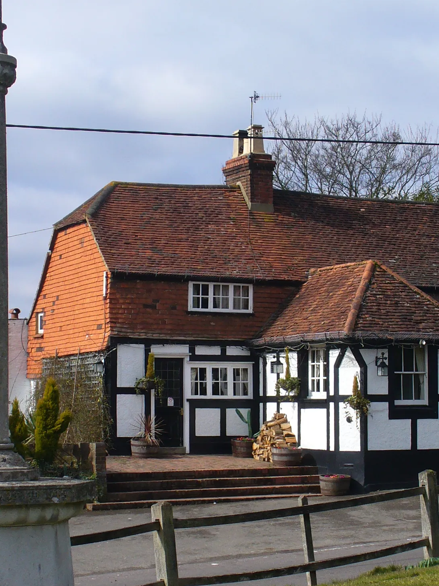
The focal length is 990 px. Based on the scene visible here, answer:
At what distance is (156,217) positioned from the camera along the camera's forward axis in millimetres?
28375

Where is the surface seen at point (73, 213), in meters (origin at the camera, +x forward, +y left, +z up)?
(30.51, 4.47, 2.43)

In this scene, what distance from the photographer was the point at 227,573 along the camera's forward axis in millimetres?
12129

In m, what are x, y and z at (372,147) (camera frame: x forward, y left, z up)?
(45.07, -6.96, 6.62)

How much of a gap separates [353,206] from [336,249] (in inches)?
113

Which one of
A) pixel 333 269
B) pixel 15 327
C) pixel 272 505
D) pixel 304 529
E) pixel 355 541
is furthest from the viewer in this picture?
pixel 15 327

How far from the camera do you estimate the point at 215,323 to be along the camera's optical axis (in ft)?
88.3

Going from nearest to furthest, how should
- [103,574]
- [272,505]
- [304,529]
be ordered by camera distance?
[304,529]
[103,574]
[272,505]

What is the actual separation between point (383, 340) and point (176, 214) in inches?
340

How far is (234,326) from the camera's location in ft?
88.8

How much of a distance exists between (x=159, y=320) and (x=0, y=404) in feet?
65.4

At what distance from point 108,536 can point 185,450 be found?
17.4m

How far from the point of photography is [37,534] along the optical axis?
600cm

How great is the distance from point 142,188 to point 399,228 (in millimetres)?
8300

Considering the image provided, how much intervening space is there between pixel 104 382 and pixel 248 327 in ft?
14.1

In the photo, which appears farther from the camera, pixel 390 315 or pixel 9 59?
pixel 390 315

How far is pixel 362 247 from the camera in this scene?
1186 inches

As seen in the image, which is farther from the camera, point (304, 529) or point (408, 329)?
point (408, 329)

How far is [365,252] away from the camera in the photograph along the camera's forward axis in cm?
2997

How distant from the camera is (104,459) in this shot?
68.9 ft

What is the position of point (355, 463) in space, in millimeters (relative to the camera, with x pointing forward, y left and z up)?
(22237, -3062, -3859)

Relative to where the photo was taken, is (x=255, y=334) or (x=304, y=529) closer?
(x=304, y=529)

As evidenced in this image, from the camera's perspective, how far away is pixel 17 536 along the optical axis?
19.4ft
